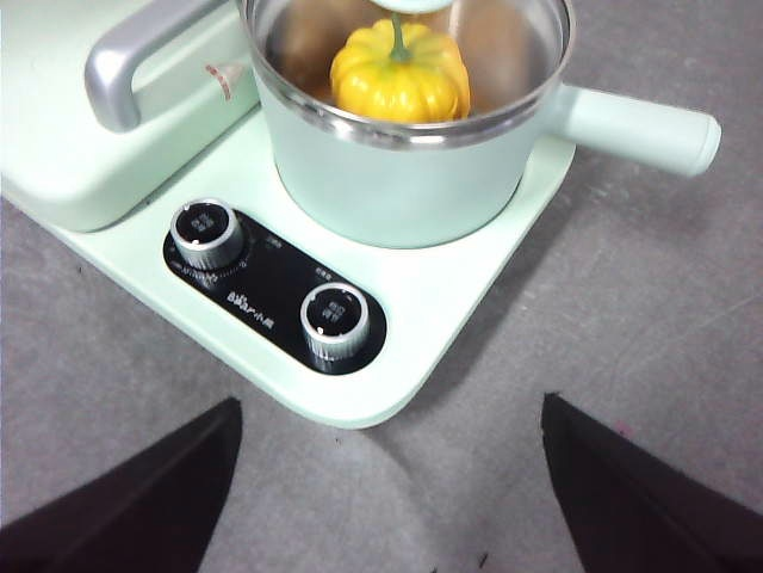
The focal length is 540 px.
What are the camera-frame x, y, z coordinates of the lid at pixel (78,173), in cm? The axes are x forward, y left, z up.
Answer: 27.5, 15.9, 5.6
